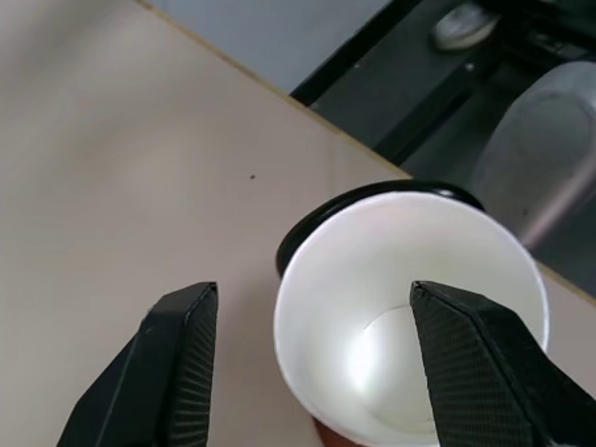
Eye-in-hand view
Query: Say the depth of the surface at column 71, row 38.
a) 41.0 cm
b) 19.0 cm
Result: a
Query: Distance of the surface at column 495, row 371 from the lens?
a) 6.8 cm
b) 3.1 cm
c) 1.4 cm
Result: a
Query: Estimate the true distance between the surface at column 495, row 371 and the surface at column 450, row 81.
a) 114.6 cm
b) 404.4 cm
c) 215.2 cm
d) 61.0 cm
Result: a
